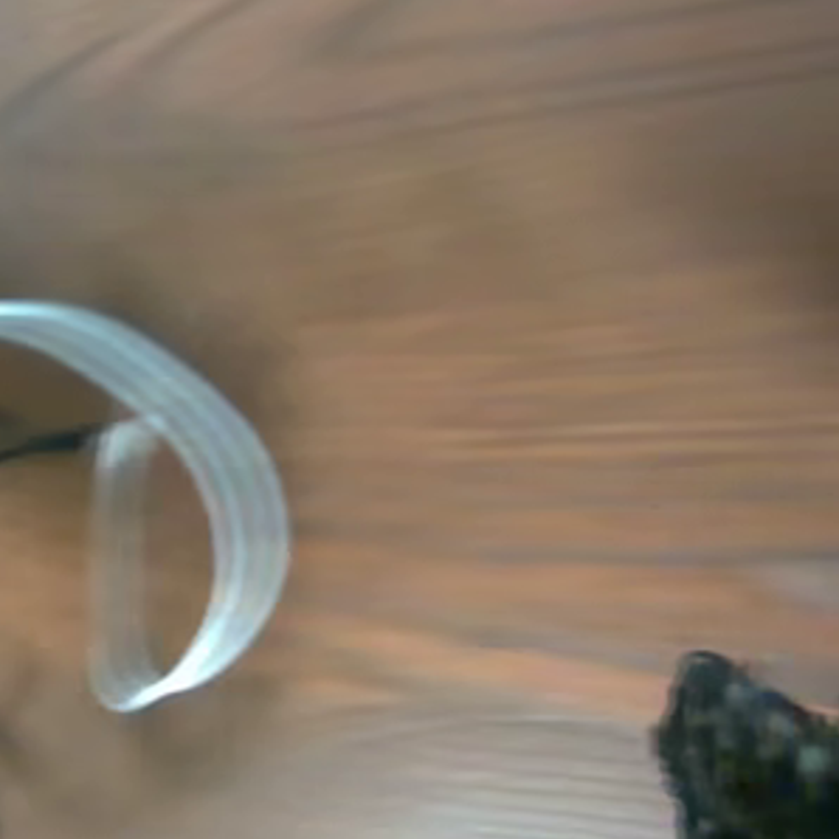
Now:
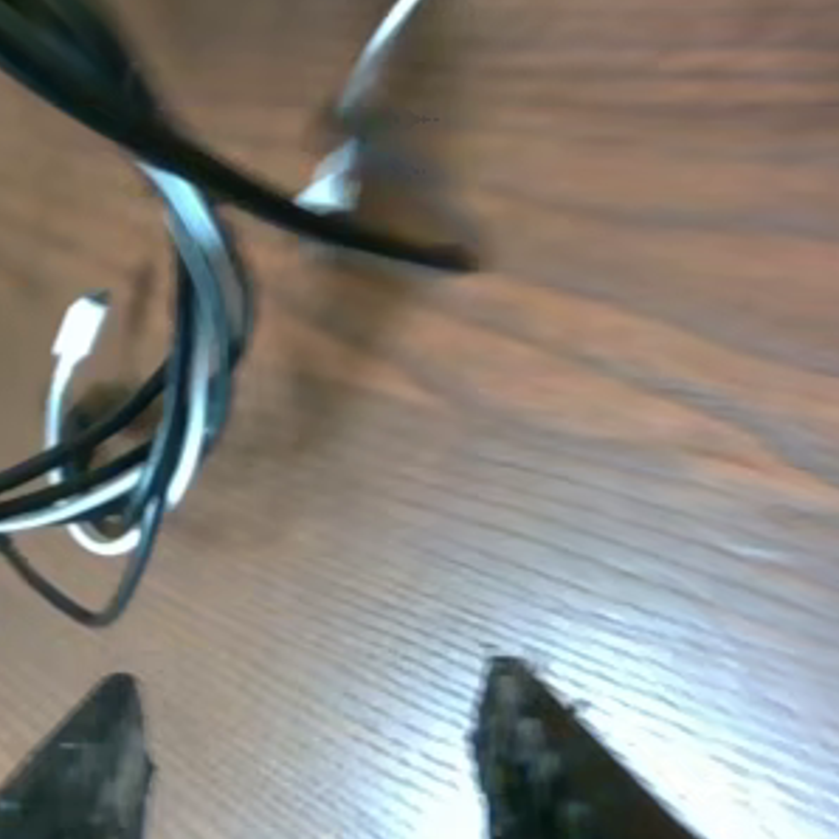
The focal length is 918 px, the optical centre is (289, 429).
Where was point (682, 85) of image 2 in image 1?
[271, 450]
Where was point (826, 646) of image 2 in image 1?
[387, 794]
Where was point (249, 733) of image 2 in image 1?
out of view
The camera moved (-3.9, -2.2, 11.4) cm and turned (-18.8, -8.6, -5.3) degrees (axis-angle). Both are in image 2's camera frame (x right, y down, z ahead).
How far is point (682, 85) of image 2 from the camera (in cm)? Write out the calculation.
In image 1: (271, 450)
Lens distortion: small
Corrected for the turn = (271, 450) rotated by (18.8, 8.6, 5.3) degrees = (426, 143)
Parallax in x = 426 − 682 = -256 px
Pixels from centre = 426 − 289 = 137 px
Depth = (focal length × move right − pixels from centre × move ahead) / parallax = (918 × (-3.9) − 137 × 11.4) / (-256) = (-3580.2 − 1561.8) / (-256) = -5142 / (-256) = 20.1 cm
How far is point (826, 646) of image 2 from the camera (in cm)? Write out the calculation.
In image 1: (387, 794)
Lens distortion: small
Corrected for the turn = (387, 794) rotated by (18.8, 8.6, 5.3) degrees = (499, 493)
Parallax in x = 499 − 826 = -327 px
Pixels from centre = 499 − 289 = 210 px
Depth = (focal length × move right − pixels from centre × move ahead) / parallax = (918 × (-3.9) − 210 × 11.4) / (-327) = (-3580.2 − 2394) / (-327) = -5974.2 / (-327) = 18.3 cm
